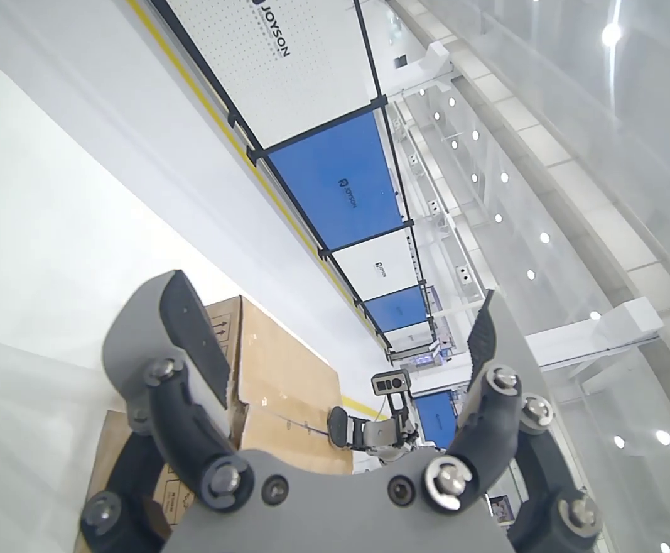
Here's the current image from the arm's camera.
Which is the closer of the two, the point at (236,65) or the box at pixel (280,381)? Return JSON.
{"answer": "box at pixel (280,381)"}

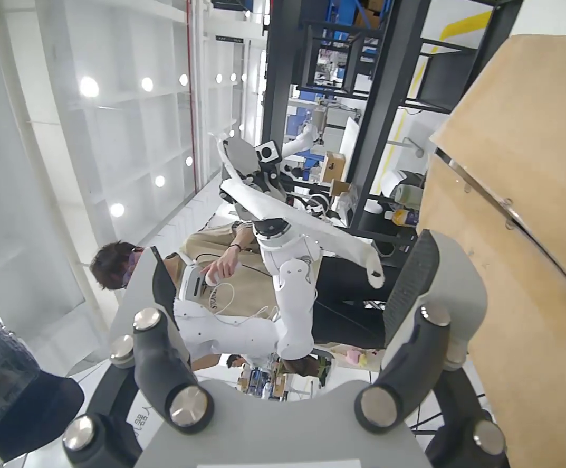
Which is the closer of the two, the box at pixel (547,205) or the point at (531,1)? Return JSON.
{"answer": "box at pixel (547,205)"}

